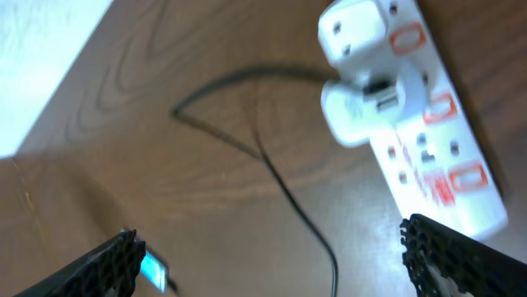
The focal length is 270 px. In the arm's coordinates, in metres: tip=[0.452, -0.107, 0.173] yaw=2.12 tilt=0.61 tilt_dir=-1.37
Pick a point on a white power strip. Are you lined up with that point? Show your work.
White power strip: pixel (374, 33)
Going straight down, the gripper lands at: (373, 147)
Offset right in the picture: about 0.000 m
Offset up in the picture: about 0.092 m
Picture right, in the arm's axes = (cos(yaw), sin(yaw)) = (cos(2.12), sin(2.12)) = (-0.522, 0.853)
Picture up, in the arm's axes = (-sin(yaw), cos(yaw)) = (-0.853, -0.522)
Move = offset right * picture right + offset up * picture up = 0.000 * (-0.522, 0.853) + 0.092 * (-0.853, -0.522) = (-0.078, -0.048) m
Goal = tip + move = (0.452, -0.107) + (-0.078, -0.048) = (0.374, -0.155) m
Length of the move = sqrt((-0.078)^2 + (-0.048)^2) = 0.092 m
Lined up (within 0.02 m)? 0.092 >= 0.02, so no
